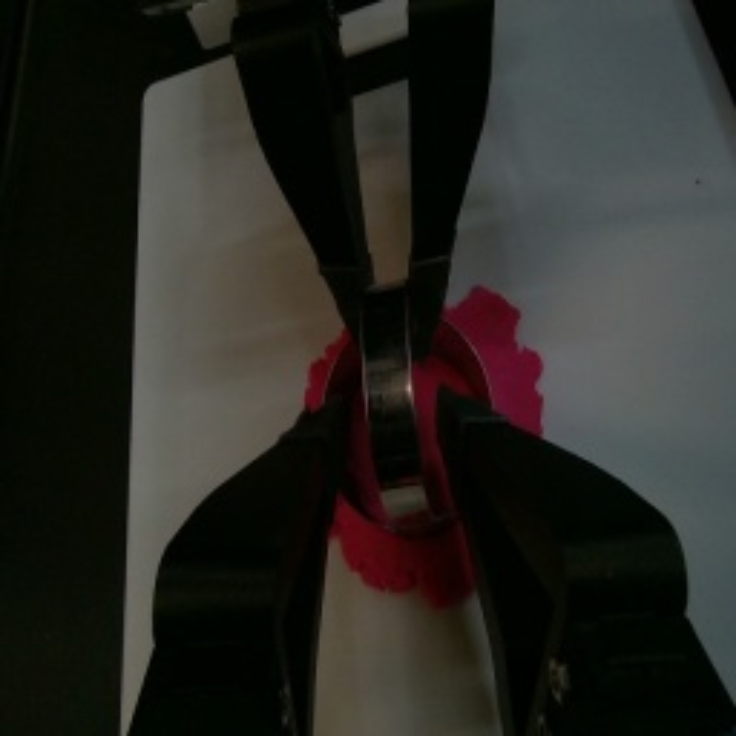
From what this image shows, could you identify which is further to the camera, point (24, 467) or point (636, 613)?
point (24, 467)

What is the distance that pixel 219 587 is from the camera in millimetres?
70

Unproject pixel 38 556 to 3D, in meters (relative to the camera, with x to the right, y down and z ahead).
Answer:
(-0.133, 0.057, 0.181)

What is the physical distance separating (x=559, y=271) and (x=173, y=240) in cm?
16.7

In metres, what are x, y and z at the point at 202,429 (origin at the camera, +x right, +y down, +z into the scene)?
(-0.067, 0.019, 0.183)

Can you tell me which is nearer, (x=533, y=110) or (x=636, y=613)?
(x=636, y=613)

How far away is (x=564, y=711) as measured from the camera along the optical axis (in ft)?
0.240

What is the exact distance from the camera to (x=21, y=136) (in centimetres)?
23.4

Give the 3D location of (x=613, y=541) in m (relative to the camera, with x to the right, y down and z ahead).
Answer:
(0.040, 0.021, 0.072)

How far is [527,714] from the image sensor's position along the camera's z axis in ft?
0.317

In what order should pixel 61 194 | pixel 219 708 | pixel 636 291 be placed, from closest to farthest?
pixel 219 708 < pixel 636 291 < pixel 61 194

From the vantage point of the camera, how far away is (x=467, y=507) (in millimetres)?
123

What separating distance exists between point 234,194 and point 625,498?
183 millimetres

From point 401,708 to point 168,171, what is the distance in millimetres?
201

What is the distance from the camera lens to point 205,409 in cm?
18.5

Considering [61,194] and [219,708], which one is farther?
[61,194]

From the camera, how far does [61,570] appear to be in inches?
7.01

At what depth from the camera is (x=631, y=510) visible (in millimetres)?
77

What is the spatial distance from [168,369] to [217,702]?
5.73 inches

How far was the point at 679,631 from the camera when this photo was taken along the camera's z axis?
0.070m

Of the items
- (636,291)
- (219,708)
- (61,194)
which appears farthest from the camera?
(61,194)

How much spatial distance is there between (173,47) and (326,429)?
20.2cm
